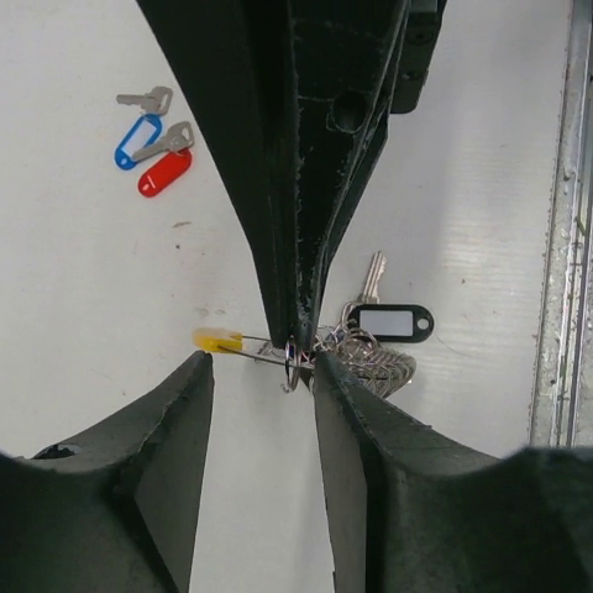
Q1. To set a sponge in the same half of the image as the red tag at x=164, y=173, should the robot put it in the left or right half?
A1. left

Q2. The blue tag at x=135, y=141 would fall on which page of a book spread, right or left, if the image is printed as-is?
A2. left

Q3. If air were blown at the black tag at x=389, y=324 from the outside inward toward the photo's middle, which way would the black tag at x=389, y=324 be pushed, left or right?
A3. left

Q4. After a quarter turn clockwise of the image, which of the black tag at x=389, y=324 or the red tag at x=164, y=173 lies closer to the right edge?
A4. the red tag

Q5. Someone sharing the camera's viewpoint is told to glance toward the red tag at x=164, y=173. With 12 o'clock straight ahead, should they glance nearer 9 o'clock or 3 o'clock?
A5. 9 o'clock

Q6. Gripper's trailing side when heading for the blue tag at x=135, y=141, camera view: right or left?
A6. right

